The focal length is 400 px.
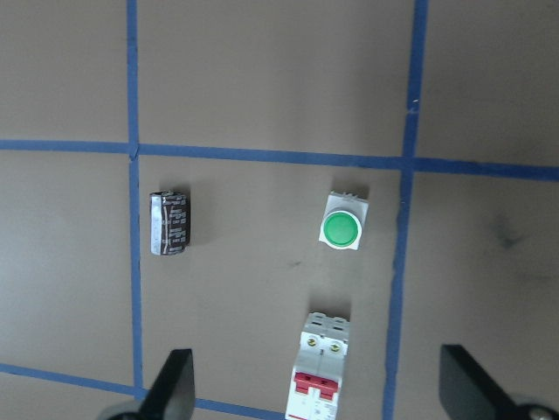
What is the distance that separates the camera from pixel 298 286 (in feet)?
1.147

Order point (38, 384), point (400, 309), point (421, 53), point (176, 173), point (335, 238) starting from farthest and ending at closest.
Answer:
point (38, 384), point (176, 173), point (400, 309), point (421, 53), point (335, 238)

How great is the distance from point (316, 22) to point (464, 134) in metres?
0.143

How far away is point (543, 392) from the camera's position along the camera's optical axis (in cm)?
32.1

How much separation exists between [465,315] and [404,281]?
5.4 centimetres

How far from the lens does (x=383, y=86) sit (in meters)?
0.314

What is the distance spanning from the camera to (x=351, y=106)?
0.320m

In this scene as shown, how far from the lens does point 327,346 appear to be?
12.06 inches

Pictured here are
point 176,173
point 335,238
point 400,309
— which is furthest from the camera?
point 176,173

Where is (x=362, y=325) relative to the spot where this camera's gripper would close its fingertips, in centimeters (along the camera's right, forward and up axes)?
(5.6, 18.2, -4.0)

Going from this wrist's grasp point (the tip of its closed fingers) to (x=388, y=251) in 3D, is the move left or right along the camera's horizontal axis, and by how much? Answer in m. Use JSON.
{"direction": "right", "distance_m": 0.074}

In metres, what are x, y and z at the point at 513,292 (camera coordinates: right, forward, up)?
(0.180, 0.316, -0.065)

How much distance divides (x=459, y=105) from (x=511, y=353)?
0.200m

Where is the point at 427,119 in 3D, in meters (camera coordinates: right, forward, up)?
(0.111, 0.311, 0.069)

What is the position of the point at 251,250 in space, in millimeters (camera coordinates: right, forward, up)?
(-27, 353, -36)

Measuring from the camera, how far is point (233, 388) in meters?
0.376

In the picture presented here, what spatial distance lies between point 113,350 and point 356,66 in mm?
346

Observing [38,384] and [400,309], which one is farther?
[38,384]

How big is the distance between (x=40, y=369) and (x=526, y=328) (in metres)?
0.461

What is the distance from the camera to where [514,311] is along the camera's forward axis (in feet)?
1.042

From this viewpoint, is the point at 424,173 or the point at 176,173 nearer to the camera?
the point at 424,173

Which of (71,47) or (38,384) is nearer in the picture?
(71,47)

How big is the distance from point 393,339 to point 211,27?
30.1cm

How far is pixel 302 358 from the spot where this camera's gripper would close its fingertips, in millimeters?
150

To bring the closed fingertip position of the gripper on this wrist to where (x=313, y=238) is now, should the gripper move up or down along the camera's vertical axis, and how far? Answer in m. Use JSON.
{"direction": "up", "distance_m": 0.034}

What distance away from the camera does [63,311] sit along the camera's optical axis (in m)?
0.403

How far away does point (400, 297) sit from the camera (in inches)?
13.13
